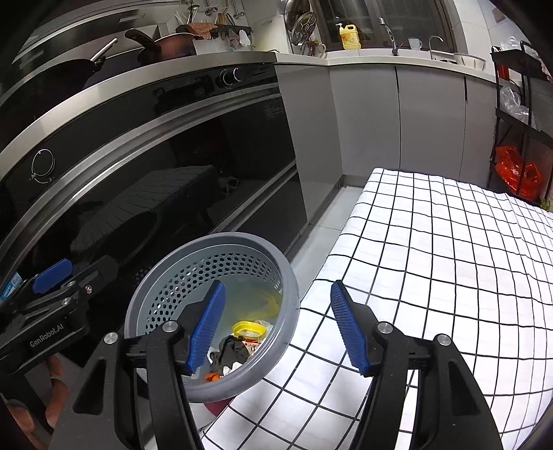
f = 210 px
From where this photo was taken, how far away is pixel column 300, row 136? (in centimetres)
I'd estimate 73.6 cm.
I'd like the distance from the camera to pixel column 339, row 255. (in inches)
Depth: 11.3 in.
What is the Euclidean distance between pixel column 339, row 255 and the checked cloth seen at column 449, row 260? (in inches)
Around 6.6 in, point to point.
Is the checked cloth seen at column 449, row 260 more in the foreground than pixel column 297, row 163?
yes
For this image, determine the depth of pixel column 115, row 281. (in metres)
The depth is 0.313 m.
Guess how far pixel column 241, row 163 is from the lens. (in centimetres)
Around 53.0 cm.
